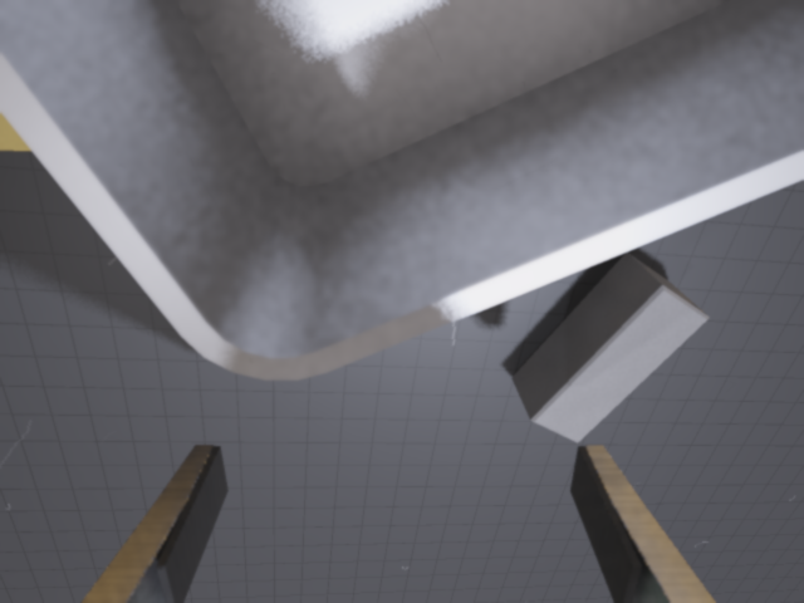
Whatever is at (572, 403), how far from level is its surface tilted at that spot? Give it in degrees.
~0 degrees

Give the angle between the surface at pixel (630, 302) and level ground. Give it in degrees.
~90 degrees

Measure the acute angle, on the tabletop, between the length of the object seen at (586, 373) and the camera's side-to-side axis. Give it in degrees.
~56 degrees

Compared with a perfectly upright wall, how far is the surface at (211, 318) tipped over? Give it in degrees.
~1 degree

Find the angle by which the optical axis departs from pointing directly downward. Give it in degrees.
~31 degrees

